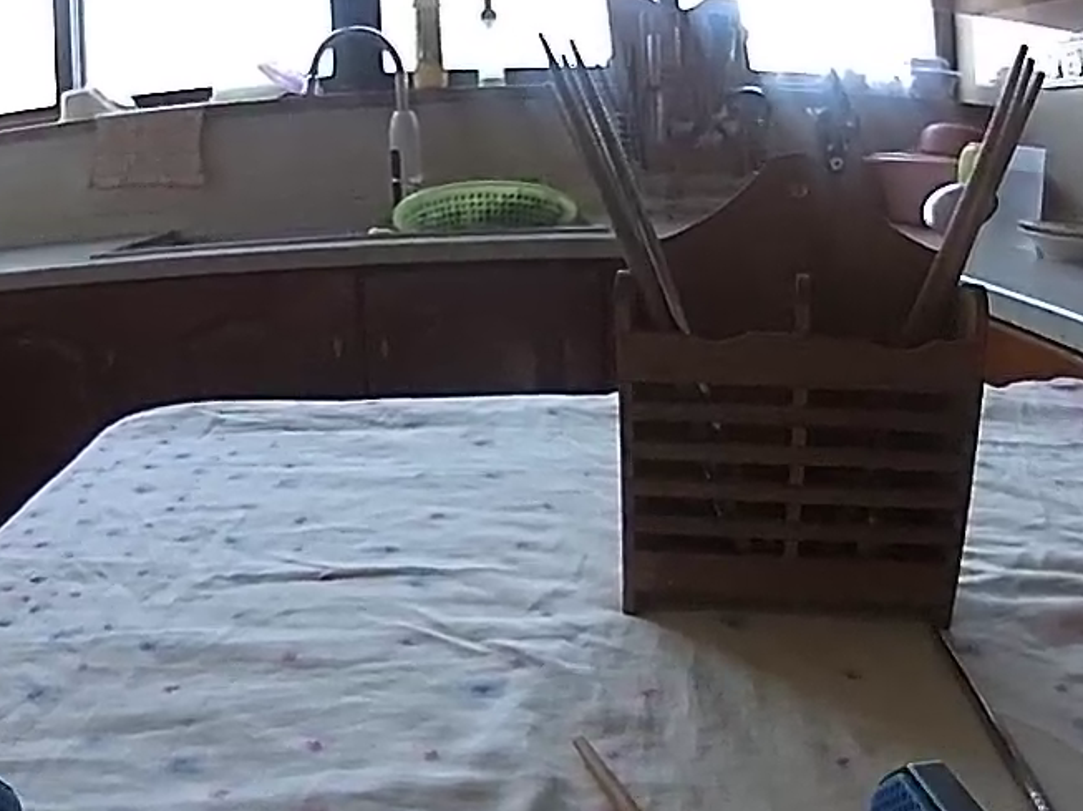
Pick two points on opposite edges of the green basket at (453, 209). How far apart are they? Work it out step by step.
True span ≈ 28.0 cm
Edges: (395, 208), (572, 203)
Span in pixels = sqrt((572 - 395)^2 + (208 - 203)^2) = 177 px
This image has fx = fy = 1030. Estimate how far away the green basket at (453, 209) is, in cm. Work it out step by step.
Distance from the camera = focal length * true span / span in pixels = 1030 * 28.0 / 177 = 162.9 cm
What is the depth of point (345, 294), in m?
1.47
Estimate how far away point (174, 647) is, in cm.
39.3
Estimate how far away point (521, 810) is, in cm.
29.0
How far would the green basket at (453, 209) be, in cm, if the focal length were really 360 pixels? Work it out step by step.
Distance from the camera = focal length * true span / span in pixels = 360 * 28.0 / 177 = 56.9 cm
